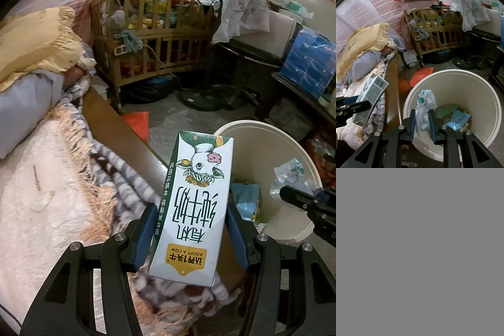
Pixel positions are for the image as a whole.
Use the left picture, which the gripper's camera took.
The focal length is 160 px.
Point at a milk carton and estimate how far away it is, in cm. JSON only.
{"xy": [193, 207], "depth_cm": 10.7}
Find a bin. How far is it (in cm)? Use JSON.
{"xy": [260, 127], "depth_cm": 33.0}
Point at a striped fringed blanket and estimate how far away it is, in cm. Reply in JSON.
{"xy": [131, 186], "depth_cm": 19.1}
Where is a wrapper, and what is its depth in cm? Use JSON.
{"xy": [289, 176], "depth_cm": 16.6}
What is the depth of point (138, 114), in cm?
80.4
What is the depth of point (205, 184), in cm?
11.3
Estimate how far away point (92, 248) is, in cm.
6.9
